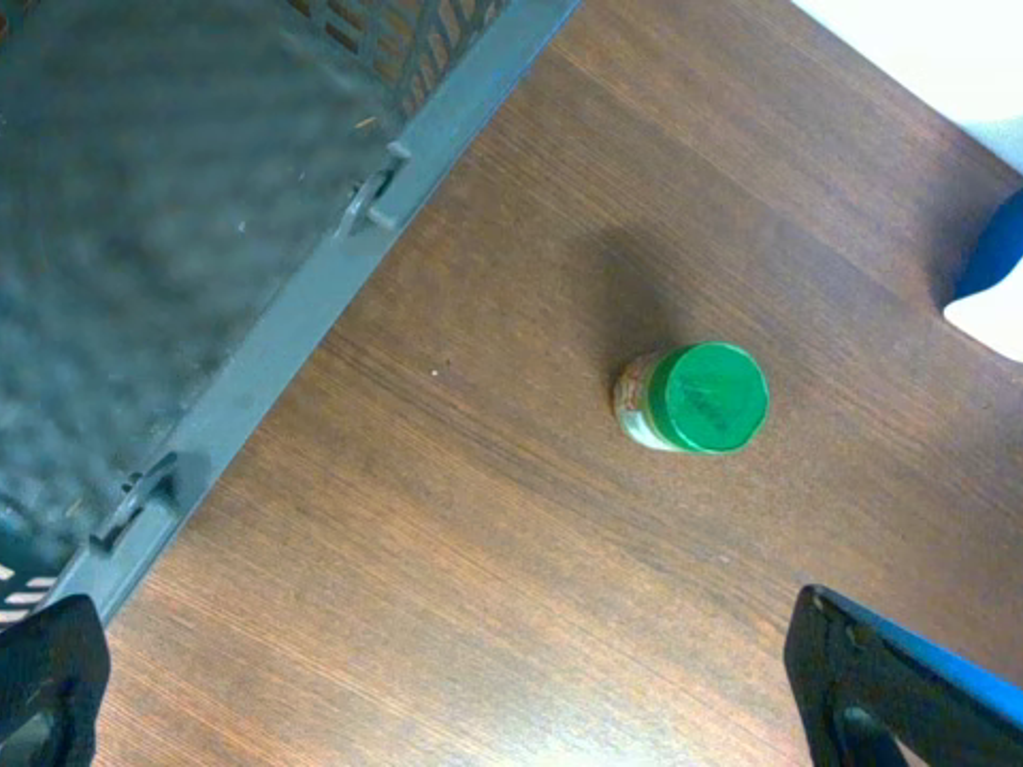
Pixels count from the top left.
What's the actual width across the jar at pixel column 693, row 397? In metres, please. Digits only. 0.061
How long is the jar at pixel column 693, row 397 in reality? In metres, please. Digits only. 0.094
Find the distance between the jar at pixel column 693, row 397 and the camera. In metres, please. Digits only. 0.407
